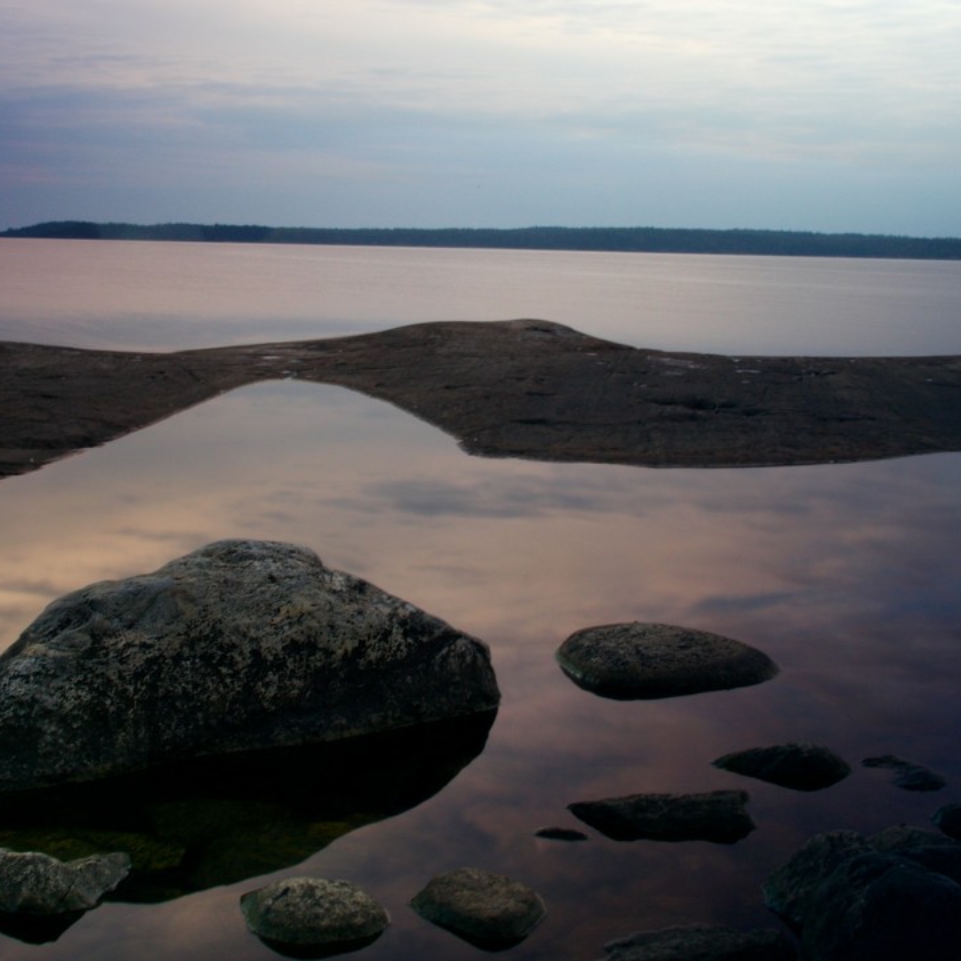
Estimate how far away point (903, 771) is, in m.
5.066
